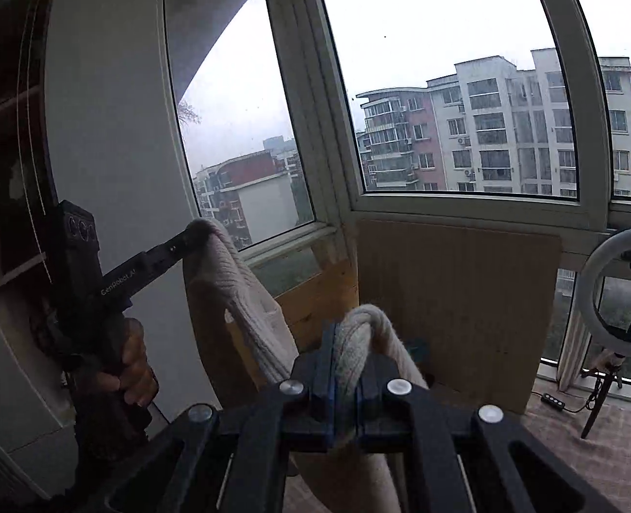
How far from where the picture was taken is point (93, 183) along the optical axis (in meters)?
0.492

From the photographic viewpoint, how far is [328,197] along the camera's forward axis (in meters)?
0.854

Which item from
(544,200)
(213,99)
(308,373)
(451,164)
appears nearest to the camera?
(308,373)

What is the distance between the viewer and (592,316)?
32.3 cm

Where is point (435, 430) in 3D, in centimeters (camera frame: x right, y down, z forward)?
(2.8, 4.3, 6.0)

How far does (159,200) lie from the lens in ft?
1.917

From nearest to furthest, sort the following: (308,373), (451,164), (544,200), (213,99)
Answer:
1. (308,373)
2. (544,200)
3. (451,164)
4. (213,99)

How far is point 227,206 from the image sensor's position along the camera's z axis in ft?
2.534

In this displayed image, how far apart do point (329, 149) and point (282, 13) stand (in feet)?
1.472

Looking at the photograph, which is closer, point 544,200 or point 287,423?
point 287,423

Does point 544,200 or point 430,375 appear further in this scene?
point 430,375

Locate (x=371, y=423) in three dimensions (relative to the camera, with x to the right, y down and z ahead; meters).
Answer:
(0.014, 0.046, 0.071)

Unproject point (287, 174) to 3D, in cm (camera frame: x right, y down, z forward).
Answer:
(-8.5, -23.6, 84.1)

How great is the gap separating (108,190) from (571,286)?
100.9 centimetres

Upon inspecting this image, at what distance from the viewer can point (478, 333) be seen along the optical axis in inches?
22.20

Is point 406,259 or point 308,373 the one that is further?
point 406,259

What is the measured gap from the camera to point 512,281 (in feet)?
1.589

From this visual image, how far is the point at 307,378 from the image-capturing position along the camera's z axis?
0.087 m

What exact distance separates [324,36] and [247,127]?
324 mm

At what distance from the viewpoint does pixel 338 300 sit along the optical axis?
91.0 centimetres

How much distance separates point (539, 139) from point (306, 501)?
856mm

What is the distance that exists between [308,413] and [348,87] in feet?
2.559

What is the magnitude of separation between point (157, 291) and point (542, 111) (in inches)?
34.46
